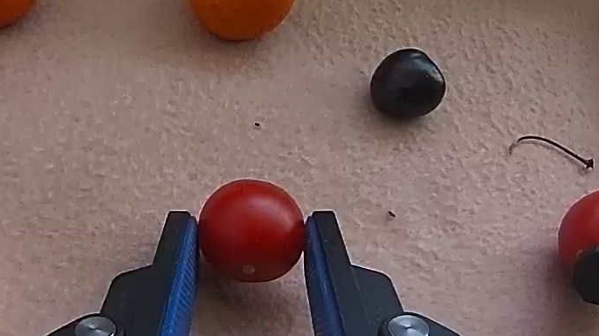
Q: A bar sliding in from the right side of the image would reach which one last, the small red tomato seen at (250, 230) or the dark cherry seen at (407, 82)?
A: The small red tomato.
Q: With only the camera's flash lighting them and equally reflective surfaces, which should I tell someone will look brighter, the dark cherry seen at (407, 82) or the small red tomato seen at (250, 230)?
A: The small red tomato.
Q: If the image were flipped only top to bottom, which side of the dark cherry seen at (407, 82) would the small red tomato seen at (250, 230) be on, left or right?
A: Left.
